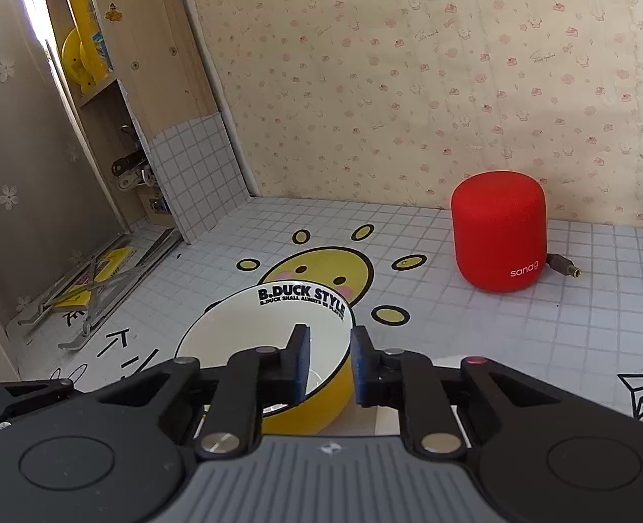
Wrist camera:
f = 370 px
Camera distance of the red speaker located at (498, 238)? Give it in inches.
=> 9.8 inches
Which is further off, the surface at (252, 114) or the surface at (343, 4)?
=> the surface at (252, 114)
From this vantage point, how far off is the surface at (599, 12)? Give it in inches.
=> 7.4 inches
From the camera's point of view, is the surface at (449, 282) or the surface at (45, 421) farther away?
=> the surface at (449, 282)
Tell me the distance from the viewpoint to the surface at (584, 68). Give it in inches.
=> 9.0 inches
